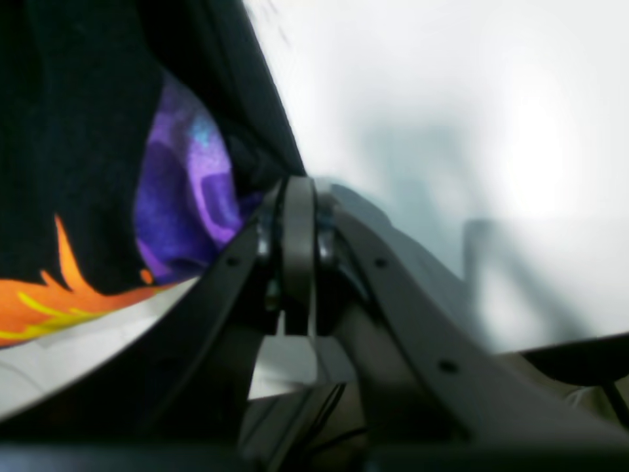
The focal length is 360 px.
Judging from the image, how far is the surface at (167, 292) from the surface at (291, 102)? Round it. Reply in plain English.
Around 9 centimeters.

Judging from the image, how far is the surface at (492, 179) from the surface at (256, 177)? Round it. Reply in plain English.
Around 7 centimeters.

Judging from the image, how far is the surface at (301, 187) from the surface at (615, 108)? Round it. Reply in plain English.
Around 8 centimeters.

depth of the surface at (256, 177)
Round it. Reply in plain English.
Looks like 12 centimeters.

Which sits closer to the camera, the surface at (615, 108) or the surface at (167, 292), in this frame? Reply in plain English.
The surface at (615, 108), it seems.

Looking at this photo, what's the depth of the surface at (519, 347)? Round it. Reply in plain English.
The camera is 11 centimeters from the surface at (519, 347).

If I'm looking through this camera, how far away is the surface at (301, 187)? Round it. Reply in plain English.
Maybe 10 centimeters.

